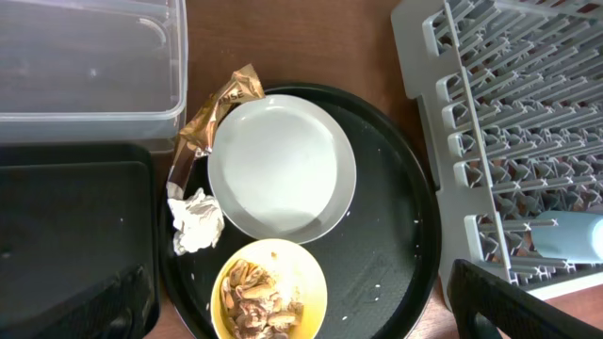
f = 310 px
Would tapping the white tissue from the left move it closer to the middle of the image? yes
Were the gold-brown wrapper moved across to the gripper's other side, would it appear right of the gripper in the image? yes
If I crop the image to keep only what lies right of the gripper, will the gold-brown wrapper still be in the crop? no
